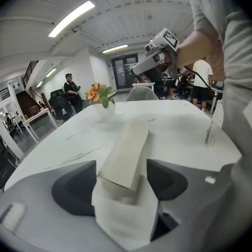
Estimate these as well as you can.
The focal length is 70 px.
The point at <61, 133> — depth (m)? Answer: 0.26 meters.
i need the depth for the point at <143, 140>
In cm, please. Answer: 15 centimeters.
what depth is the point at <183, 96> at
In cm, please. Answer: 310 centimeters.
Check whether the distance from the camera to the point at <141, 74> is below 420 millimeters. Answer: Yes.
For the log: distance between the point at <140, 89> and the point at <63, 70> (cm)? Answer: 486 centimeters.
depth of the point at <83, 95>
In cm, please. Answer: 346 centimeters.
